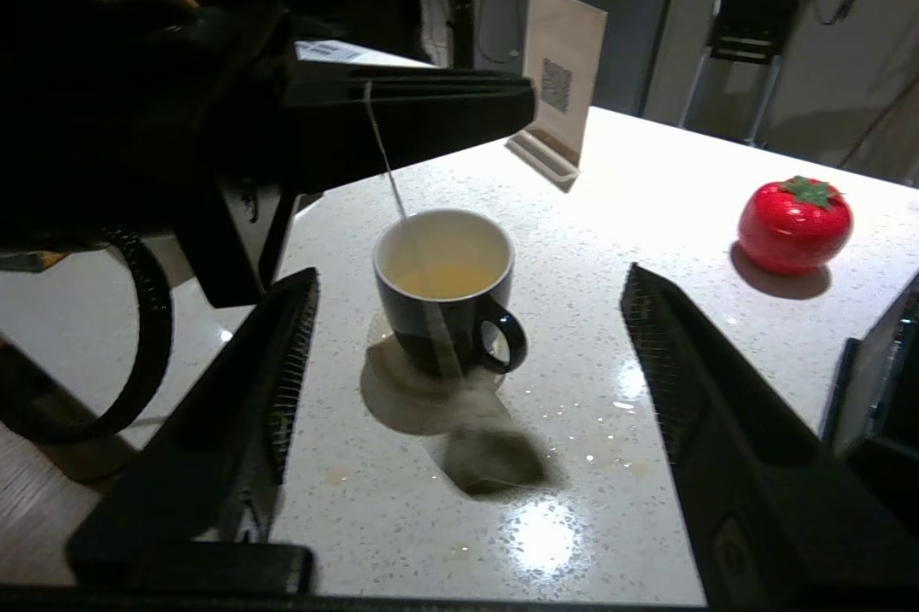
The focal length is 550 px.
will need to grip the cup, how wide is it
0.082 meters.

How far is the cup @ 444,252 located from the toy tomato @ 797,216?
0.270 meters.

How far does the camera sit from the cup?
0.379 meters.

